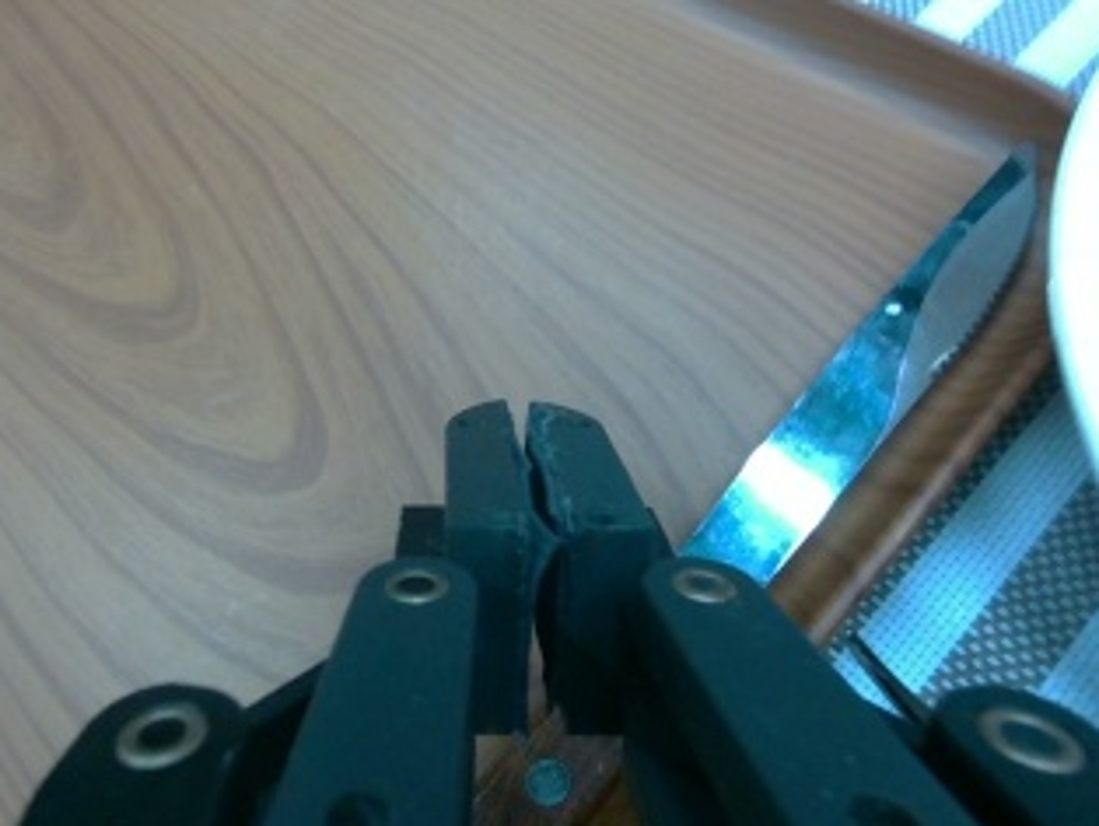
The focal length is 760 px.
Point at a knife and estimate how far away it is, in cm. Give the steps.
Location: (904, 341)
Edges: (848, 344), (915, 400)
Size in the image = sqrt((915 - 848)**2 + (400 - 344)**2) = 87 px
Physical size ~ 1.4 cm
Distance from the camera = focal length * physical size / size in the image = 760 * 1.4 / 87 = 12.2 cm
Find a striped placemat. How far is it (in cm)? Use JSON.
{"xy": [1013, 603], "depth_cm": 11.6}
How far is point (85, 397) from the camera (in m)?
0.154
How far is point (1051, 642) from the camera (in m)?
0.113
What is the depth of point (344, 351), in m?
0.149
